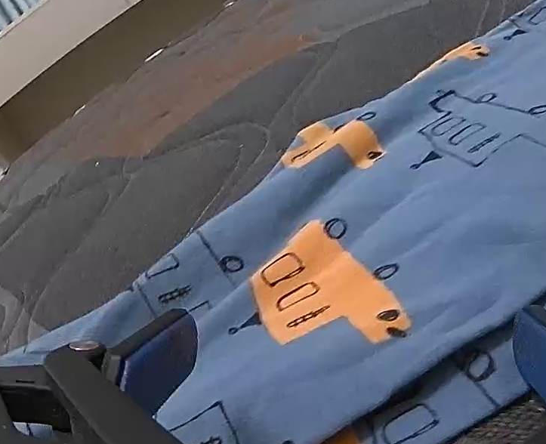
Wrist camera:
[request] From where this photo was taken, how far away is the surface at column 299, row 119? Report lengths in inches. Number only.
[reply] 16.3
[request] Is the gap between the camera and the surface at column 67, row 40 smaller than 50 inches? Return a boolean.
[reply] False
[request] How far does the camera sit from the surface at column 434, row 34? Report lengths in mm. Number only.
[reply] 402
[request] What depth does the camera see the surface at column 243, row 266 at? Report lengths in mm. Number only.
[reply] 256
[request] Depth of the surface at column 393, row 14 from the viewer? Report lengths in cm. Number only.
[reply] 50.8
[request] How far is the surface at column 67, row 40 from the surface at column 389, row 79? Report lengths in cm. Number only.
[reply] 162.7
